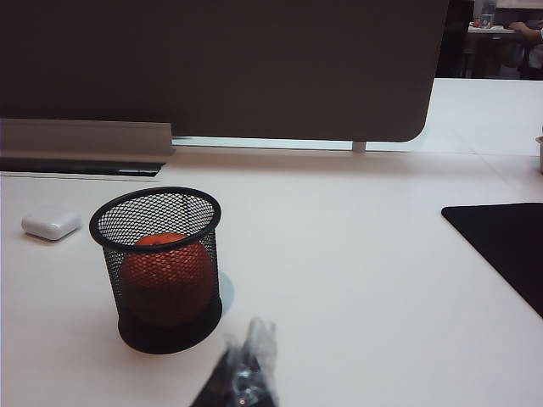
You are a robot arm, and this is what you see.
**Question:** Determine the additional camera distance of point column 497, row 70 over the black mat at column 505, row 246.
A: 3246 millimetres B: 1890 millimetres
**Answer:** A: 3246 millimetres

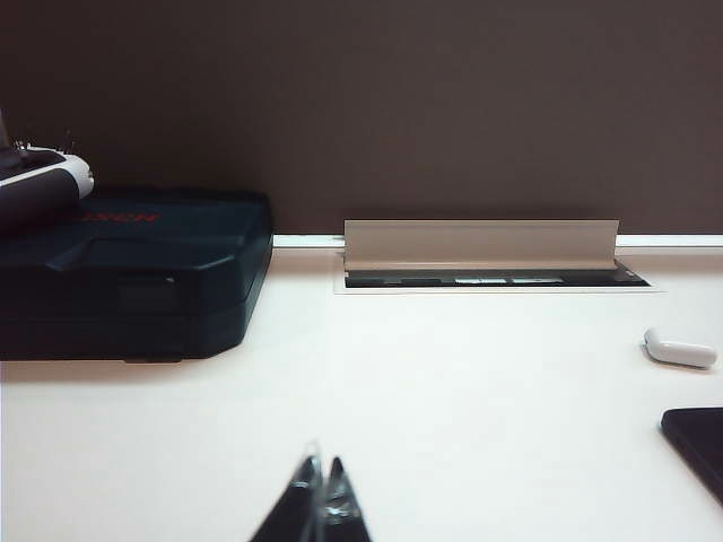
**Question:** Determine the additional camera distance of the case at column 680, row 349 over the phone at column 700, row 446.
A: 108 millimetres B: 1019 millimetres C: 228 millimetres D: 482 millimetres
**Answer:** A: 108 millimetres

